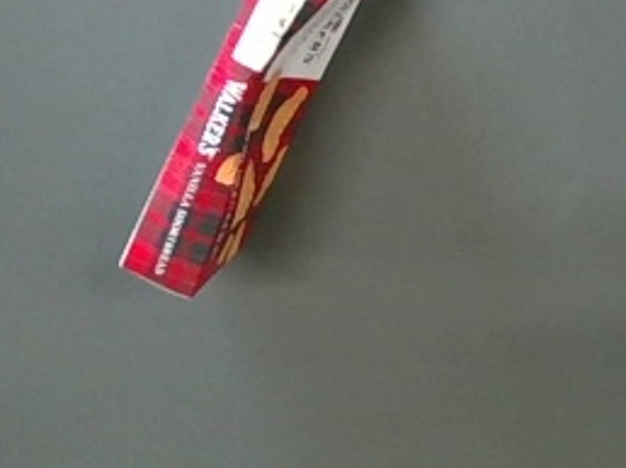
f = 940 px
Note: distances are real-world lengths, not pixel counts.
distance from the point at 498,61 to the point at 425,56?
roughly 4.4 cm
Estimate depth: the point at 389,343.
roughly 60.0 cm
Could you estimate how far the point at 498,61 is from the camera?
roughly 54.7 cm
How much distance separates the camera from the point at 387,170?
roughly 57.6 cm
